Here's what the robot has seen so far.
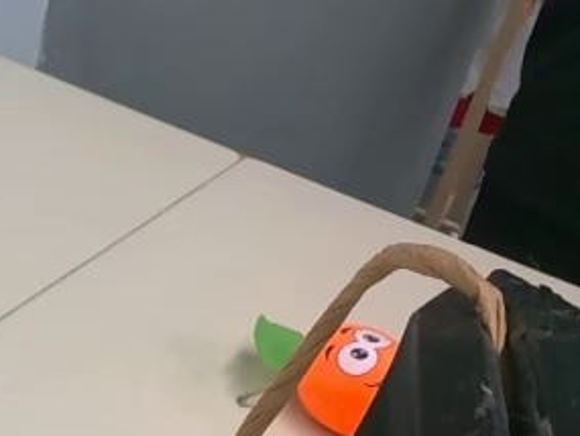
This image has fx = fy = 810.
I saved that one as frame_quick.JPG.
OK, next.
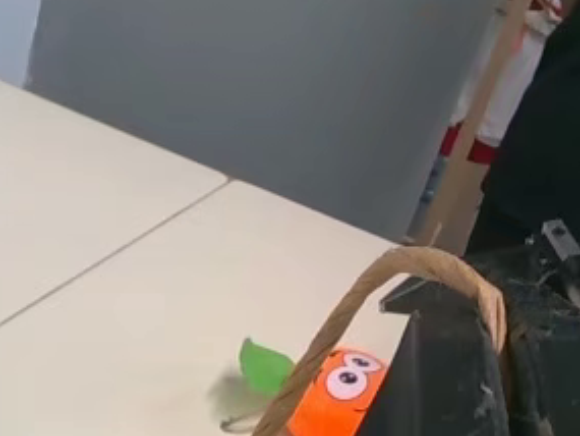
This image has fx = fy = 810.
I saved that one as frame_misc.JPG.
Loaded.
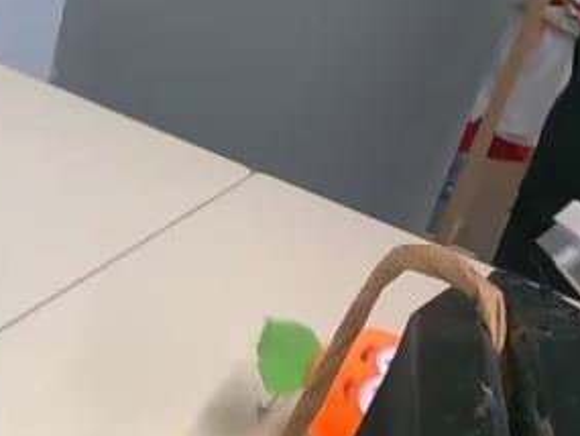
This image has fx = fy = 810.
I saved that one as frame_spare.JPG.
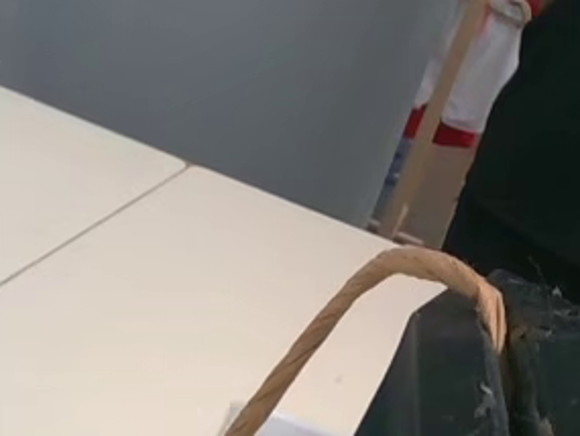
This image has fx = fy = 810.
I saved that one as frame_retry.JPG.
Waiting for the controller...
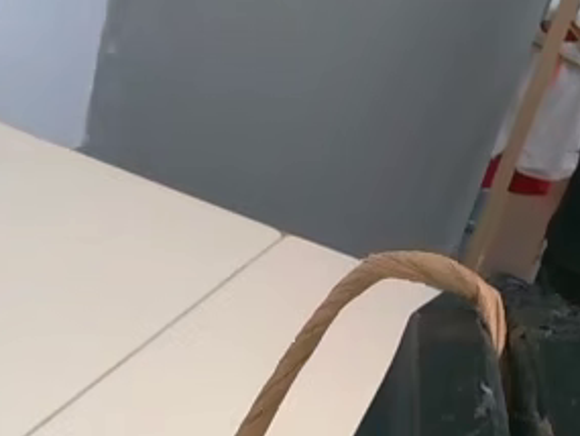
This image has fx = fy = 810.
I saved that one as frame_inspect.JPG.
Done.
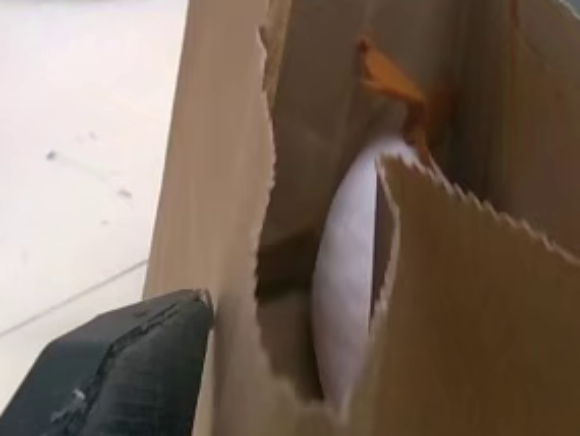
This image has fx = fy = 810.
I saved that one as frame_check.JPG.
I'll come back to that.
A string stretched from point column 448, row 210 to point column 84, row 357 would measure 1.4 inches.
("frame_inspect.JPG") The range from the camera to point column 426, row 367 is 2.8 inches.
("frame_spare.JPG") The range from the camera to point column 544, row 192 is 36.2 inches.
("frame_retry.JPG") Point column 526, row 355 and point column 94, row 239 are 18.6 inches apart.
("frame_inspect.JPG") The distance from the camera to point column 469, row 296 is 3.2 inches.
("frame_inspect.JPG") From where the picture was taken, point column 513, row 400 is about 2.7 inches away.
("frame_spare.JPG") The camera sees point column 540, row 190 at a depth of 36.4 inches.
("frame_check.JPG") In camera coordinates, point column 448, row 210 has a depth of 2.4 inches.
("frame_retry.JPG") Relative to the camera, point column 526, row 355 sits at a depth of 2.8 inches.
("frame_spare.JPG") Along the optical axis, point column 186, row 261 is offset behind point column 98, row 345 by 4.0 inches.
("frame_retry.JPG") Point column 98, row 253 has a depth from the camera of 20.0 inches.
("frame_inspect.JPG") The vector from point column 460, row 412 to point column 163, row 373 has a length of 16.6 inches.
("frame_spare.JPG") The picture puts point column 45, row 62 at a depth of 39.5 inches.
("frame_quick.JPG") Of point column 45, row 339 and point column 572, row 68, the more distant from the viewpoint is point column 572, row 68.
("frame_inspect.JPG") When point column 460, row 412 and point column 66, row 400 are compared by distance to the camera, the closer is point column 460, row 412.
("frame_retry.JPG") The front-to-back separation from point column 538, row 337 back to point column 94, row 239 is 17.7 inches.
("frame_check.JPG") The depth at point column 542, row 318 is 2.4 inches.
